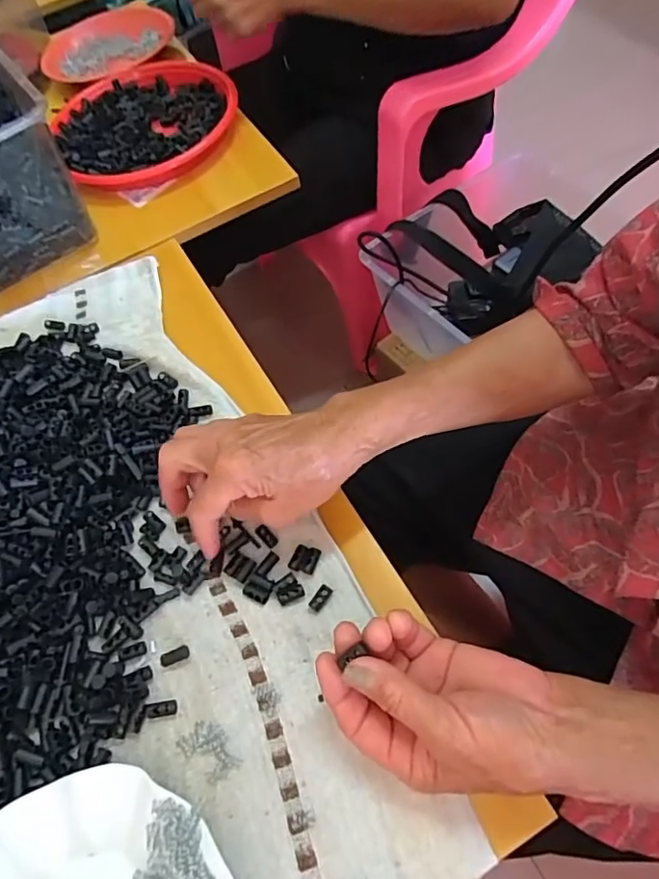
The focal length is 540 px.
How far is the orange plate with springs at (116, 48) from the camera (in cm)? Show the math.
Edges: (41, 68), (173, 19)
Actual span ≈ 21.4 cm
Span in the image = sqrt((173 - 41)^2 + (68 - 19)^2) = 141 px
Distance from the camera = focal length * actual span / span in the image = 540 * 21.4 / 141 = 82.0 cm
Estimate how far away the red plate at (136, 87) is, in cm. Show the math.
Edges: (62, 155), (236, 88)
Actual span ≈ 23.4 cm
Span in the image = sqrt((236 - 62)^2 + (155 - 88)^2) = 186 px
Distance from the camera = focal length * actual span / span in the image = 540 * 23.4 / 186 = 67.9 cm
